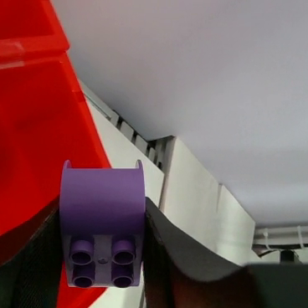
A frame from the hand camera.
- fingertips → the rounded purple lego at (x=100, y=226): 2.9 centimetres
